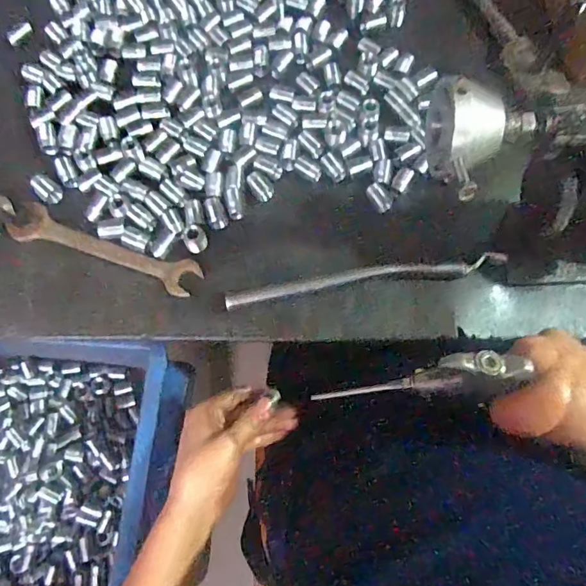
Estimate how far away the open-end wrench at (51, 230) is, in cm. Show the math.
Opposite edges: (17, 214), (203, 278)
Physical size across the line of sight ~ 17.0 cm
Size in the image = sqrt((203 - 17)**2 + (278 - 214)**2) = 197 px
Focal length ~ 480 px
Distance from the camera = focal length * physical size / size in the image = 480 * 17.0 / 197 = 41.4 cm
